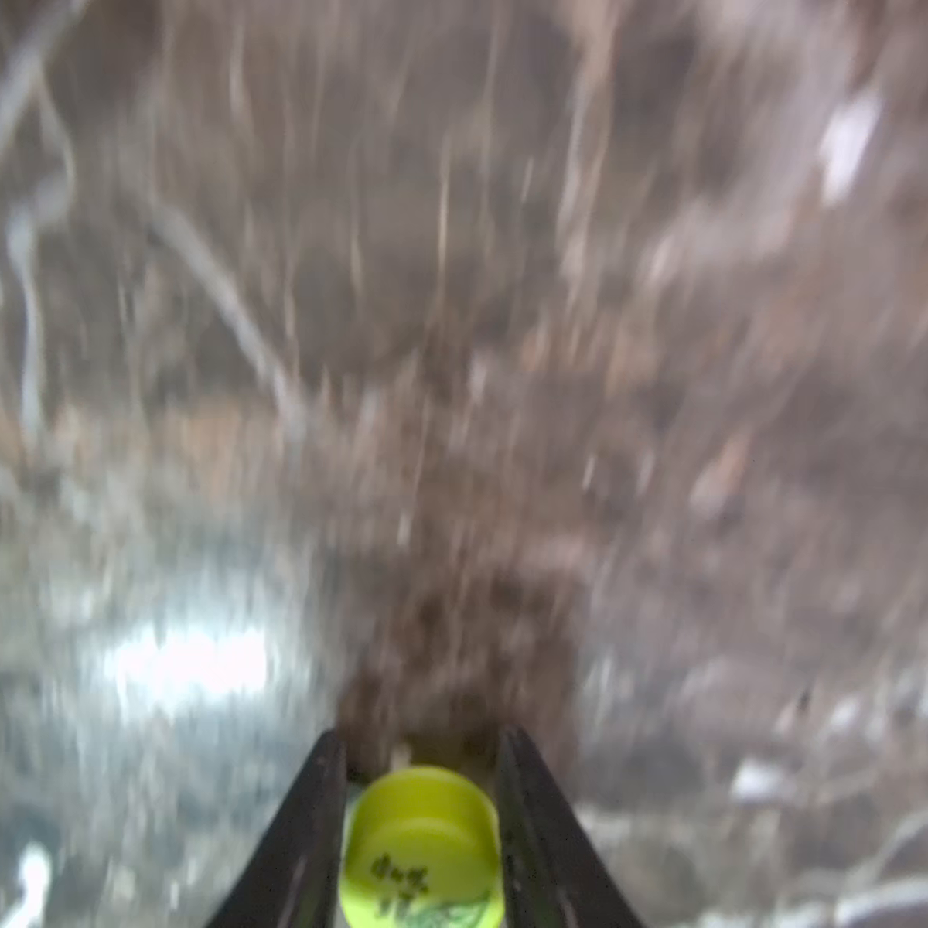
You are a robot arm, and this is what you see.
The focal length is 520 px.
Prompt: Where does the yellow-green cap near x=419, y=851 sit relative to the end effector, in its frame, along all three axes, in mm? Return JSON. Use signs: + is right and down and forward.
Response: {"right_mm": 0, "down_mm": 1, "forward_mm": -14}

